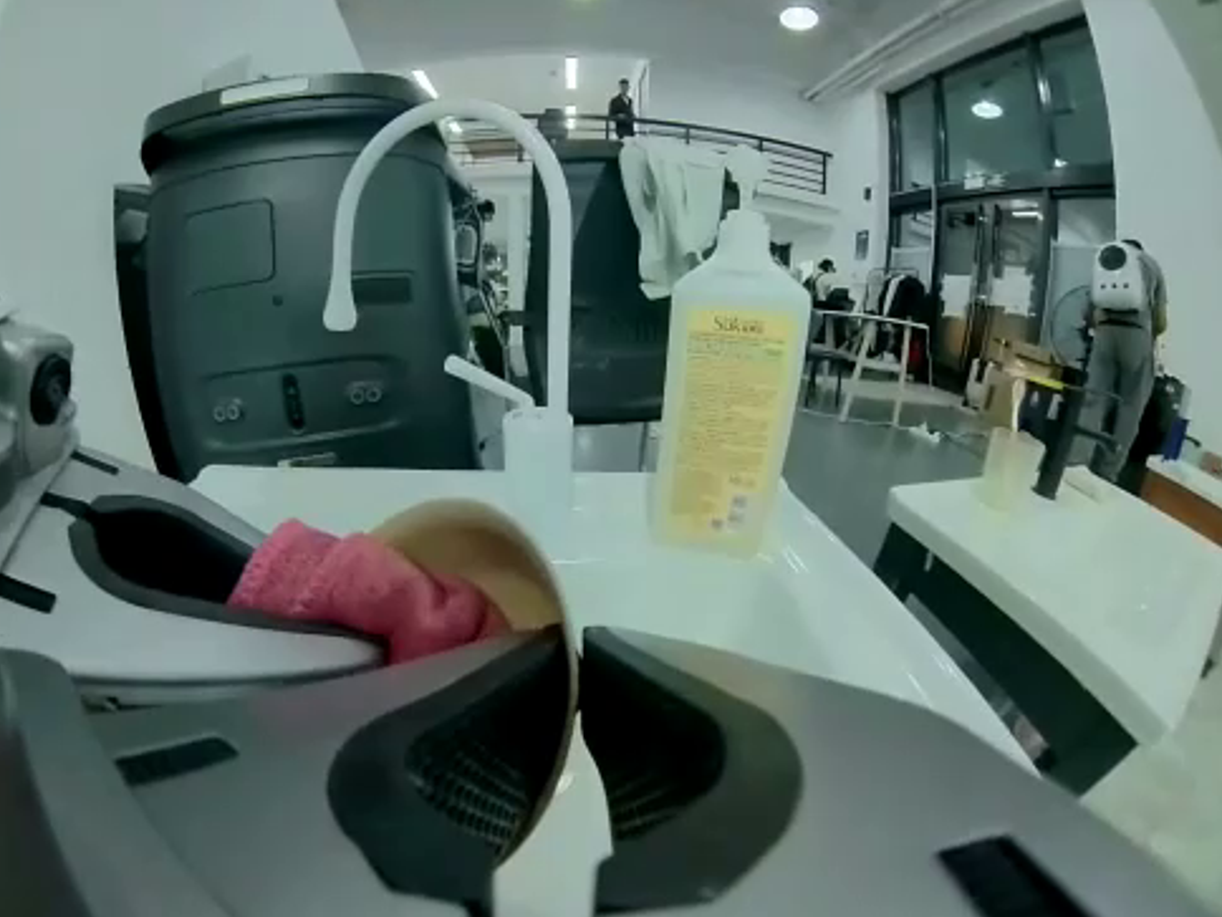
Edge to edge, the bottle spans 9cm.
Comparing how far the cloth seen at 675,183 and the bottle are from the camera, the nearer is the bottle.
